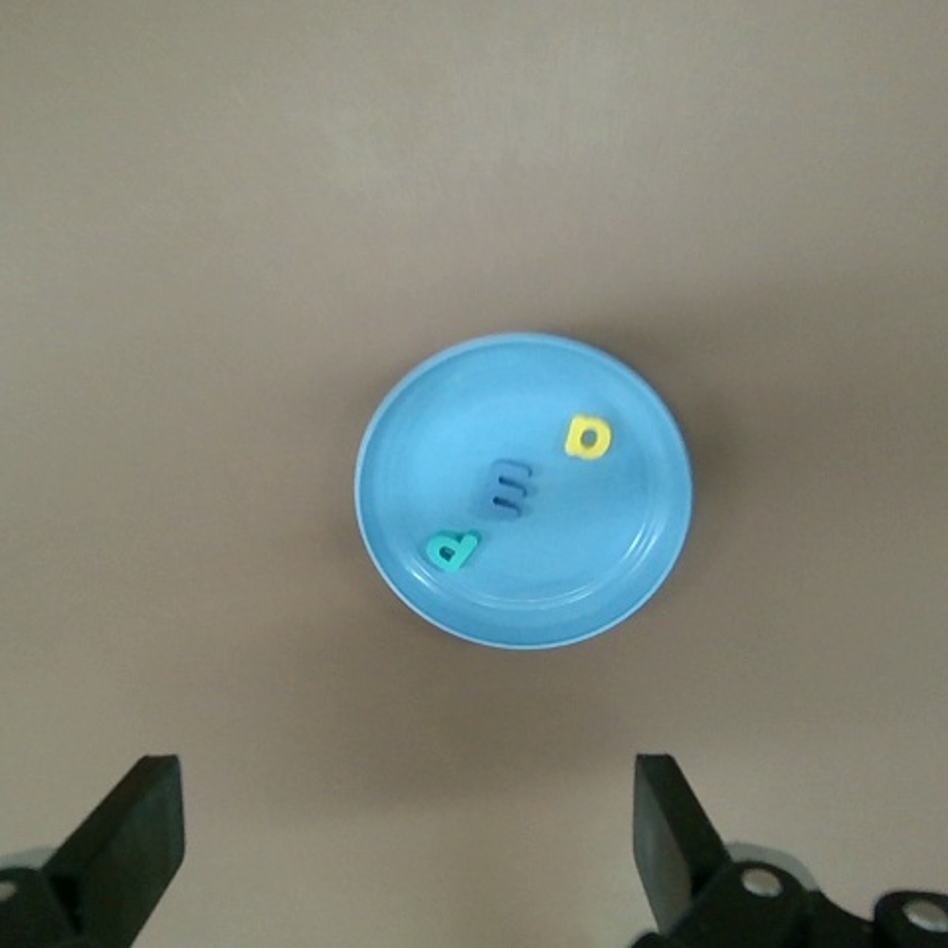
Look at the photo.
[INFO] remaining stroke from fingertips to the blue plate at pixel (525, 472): 30 centimeters
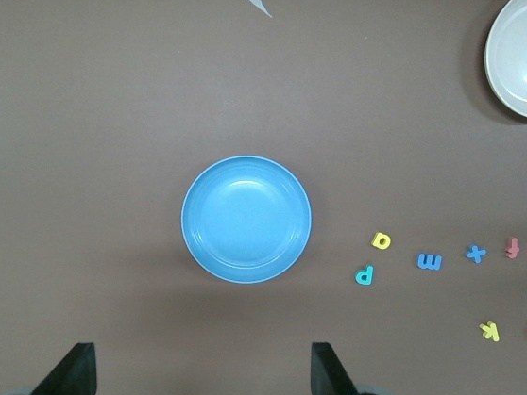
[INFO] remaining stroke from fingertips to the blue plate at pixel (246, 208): 41 centimeters
